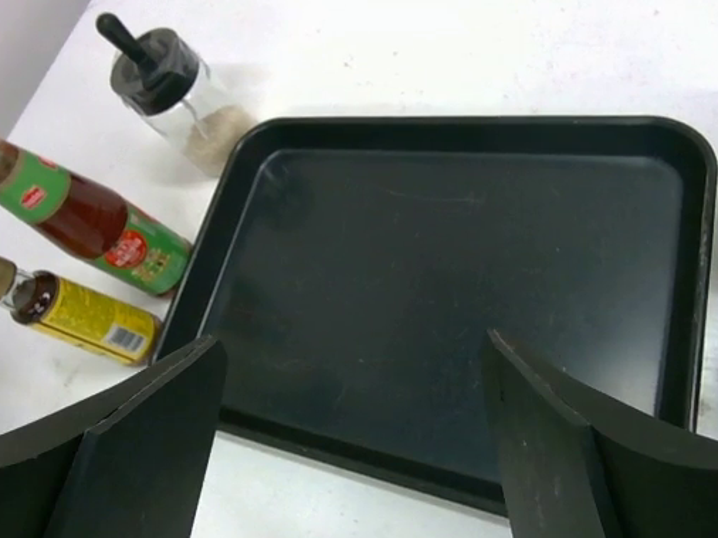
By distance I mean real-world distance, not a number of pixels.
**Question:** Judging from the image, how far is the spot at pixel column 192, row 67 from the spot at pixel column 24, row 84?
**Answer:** Roughly 44.9 cm.

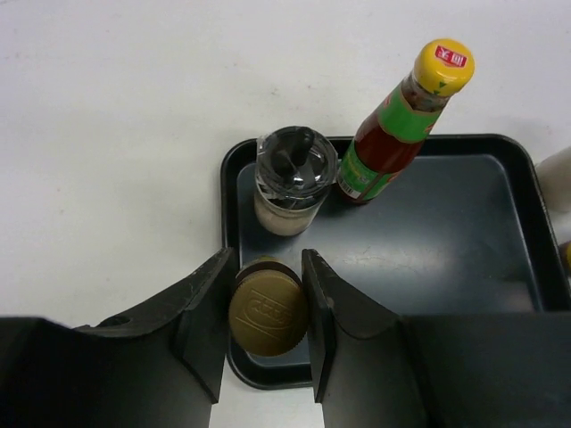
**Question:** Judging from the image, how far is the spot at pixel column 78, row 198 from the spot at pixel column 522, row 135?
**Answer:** Roughly 51.0 cm.

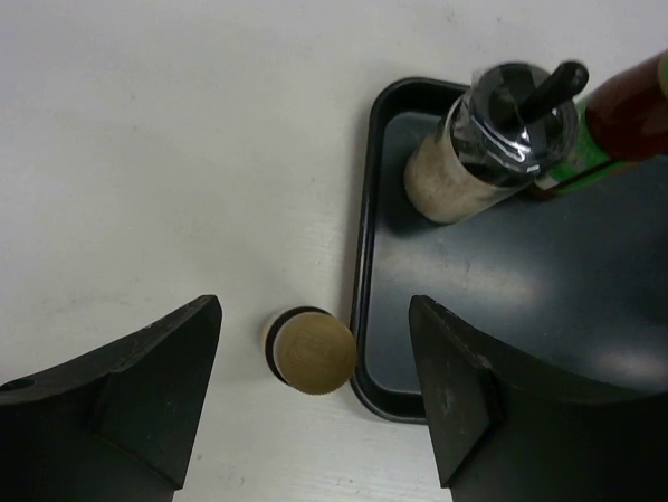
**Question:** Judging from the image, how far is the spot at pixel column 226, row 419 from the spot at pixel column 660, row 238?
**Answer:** Roughly 36.1 cm.

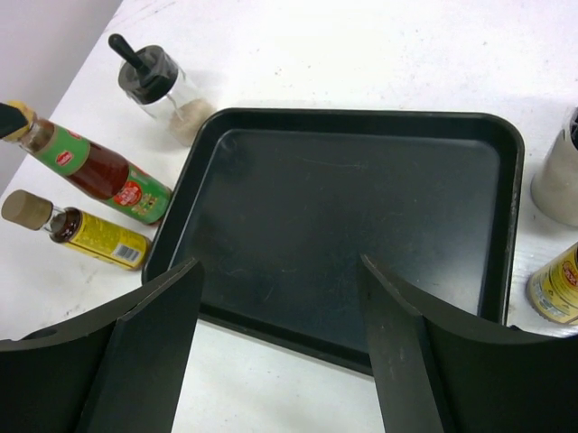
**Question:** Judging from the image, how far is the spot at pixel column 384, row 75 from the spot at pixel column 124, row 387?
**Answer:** Roughly 39.9 cm.

